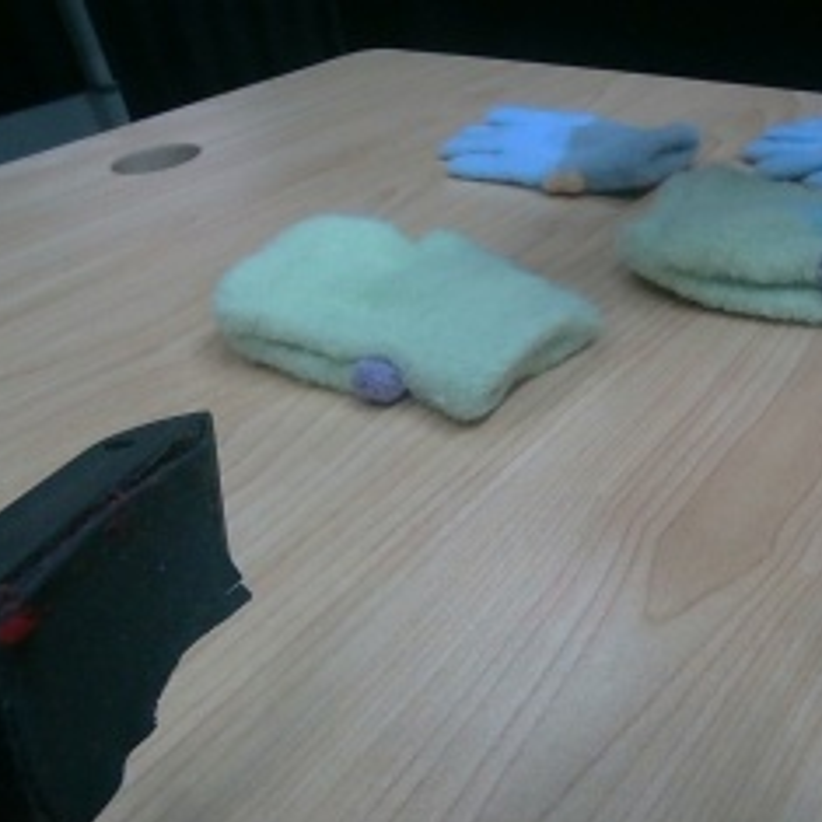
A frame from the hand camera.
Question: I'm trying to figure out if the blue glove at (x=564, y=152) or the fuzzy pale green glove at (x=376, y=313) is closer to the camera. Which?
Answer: fuzzy pale green glove

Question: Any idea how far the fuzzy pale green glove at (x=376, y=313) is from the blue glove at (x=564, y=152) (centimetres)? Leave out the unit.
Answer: 16.7

